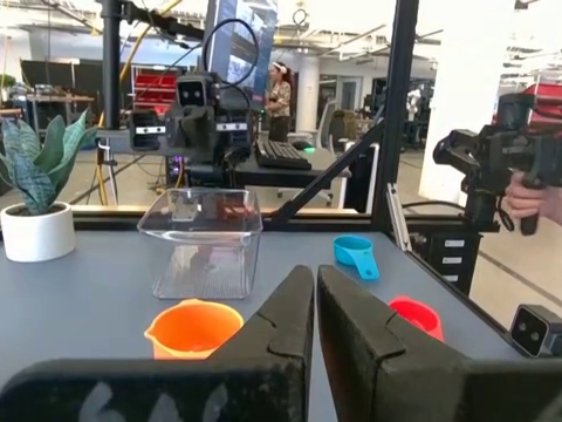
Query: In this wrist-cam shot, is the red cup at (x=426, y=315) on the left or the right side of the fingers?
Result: Hmm, right.
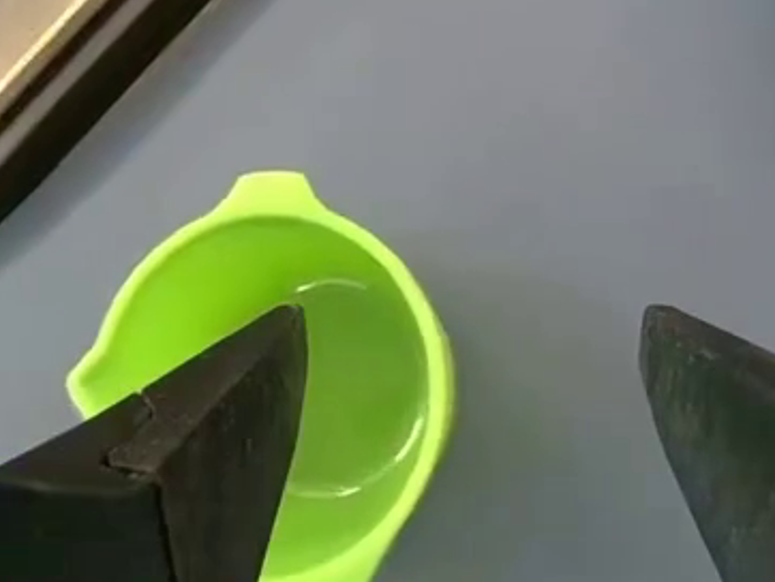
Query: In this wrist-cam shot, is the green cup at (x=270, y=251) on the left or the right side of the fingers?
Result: Hmm, left.
